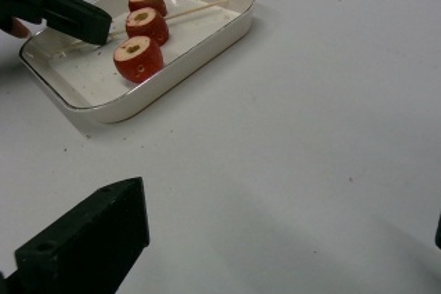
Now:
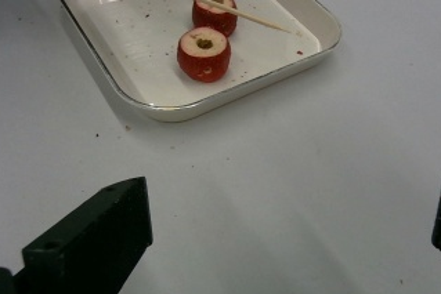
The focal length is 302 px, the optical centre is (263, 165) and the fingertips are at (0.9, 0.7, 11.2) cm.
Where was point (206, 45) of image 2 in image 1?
[135, 49]
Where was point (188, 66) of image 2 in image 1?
[125, 72]
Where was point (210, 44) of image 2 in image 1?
[138, 47]
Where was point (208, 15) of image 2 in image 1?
[137, 30]
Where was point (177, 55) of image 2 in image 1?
[116, 68]
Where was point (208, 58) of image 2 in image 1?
[136, 58]
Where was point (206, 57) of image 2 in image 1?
[134, 57]
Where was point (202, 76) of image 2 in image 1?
[140, 76]
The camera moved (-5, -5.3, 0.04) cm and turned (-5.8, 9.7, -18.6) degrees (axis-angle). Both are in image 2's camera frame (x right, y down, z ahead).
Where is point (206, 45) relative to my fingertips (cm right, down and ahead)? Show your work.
In image 1: (135, 49)
Lens distortion: small
Corrected for the turn = (135, 49) rotated by (5.8, -9.7, 18.6) degrees = (118, -48)
Disparity in y = -48 − 45 = -93 px
Pixels from centre = -48 − 165 = -213 px
Depth = (focal length × move down − pixels from centre × move ahead) ÷ disparity = (302 × (-5.3) − (-213) × 0.04) ÷ (-93) = (-1600.6 − (-8.52)) ÷ (-93) = -1592.08 ÷ (-93) = 17.1 cm
Right of the camera = (x − centre x) × depth ÷ focal length = (206 − 263) × 17.1 ÷ 302 = -3.2 cm
Down from the camera = (y − centre y) × depth ÷ focal length = (45 − 165) × 17.1 ÷ 302 = -6.8 cm
Offset = (right, down, depth) − fingertips = (-3.2, -6.8, 17.1) − (0.9, 0.7, 11.2) = (-4.1, -7.5, 5.9) cm
If I closed now, would that point be between the fingertips? no
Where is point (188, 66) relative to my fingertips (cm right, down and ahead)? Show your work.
In image 1: (125, 72)
Lens distortion: small
Corrected for the turn = (125, 72) rotated by (5.8, -9.7, 18.6) degrees = (99, -27)
Disparity in y = -27 − 66 = -93 px
Pixels from centre = -27 − 165 = -192 px
Depth = (focal length × move down − pixels from centre × move ahead) ÷ disparity = (302 × (-5.3) − (-192) × 0.04) ÷ (-93) = (-1600.6 − (-7.68)) ÷ (-93) = -1592.92 ÷ (-93) = 17.1 cm
Right of the camera = (x − centre x) × depth ÷ focal length = (188 − 263) × 17.1 ÷ 302 = -4.2 cm
Down from the camera = (y − centre y) × depth ÷ focal length = (66 − 165) × 17.1 ÷ 302 = -5.6 cm
Offset = (right, down, depth) − fingertips = (-4.2, -5.6, 17.1) − (0.9, 0.7, 11.2) = (-5.1, -6.3, 5.9) cm
If I closed now, would that point be between the fingertips? no
